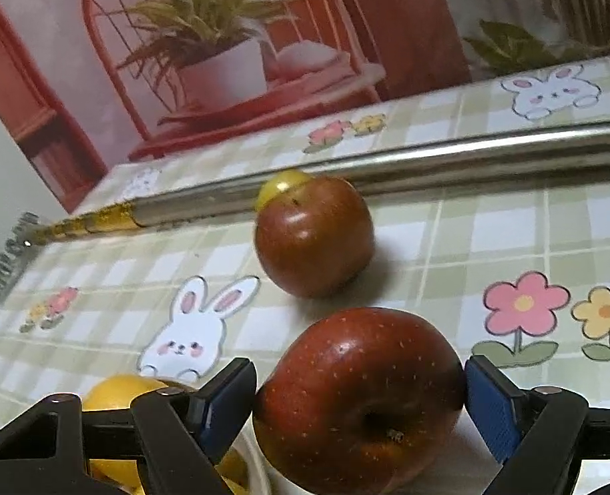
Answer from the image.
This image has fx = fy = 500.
[request] What is the distance between the camera and the spot at pixel (x=104, y=230), in centimeters?
[reply] approx. 50.5 cm
[request] Can the camera see the dark red apple right now? Answer yes or no.
[reply] yes
[request] Of the spot at pixel (x=106, y=133) and the spot at pixel (x=406, y=413), is the latter farther from the camera? Answer yes or no.
[reply] no
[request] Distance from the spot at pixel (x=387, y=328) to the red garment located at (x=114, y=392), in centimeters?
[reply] no red garment in view
